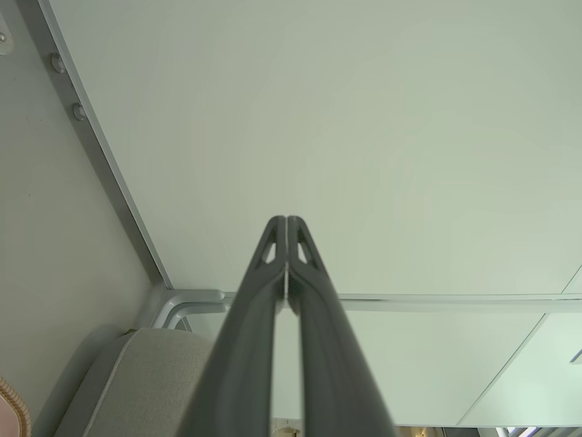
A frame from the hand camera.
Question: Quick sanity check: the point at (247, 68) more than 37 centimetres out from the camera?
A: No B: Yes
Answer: B

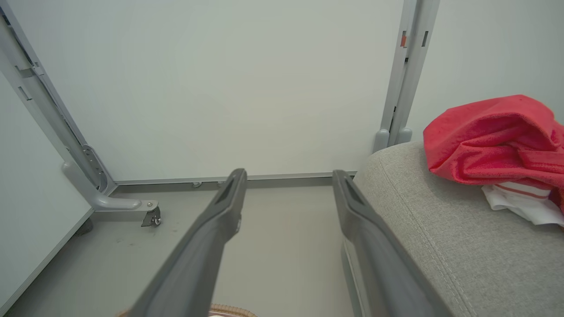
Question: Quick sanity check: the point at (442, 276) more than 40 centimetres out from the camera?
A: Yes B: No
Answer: B

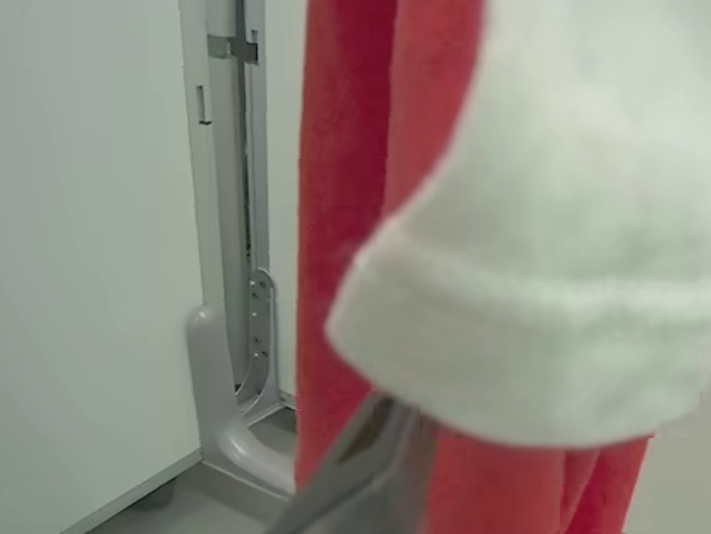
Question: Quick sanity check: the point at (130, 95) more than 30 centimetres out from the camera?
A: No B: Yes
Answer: B

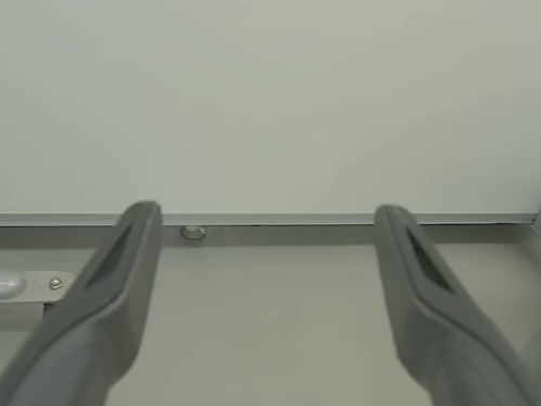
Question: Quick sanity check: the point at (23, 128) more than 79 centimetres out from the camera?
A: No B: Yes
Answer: A

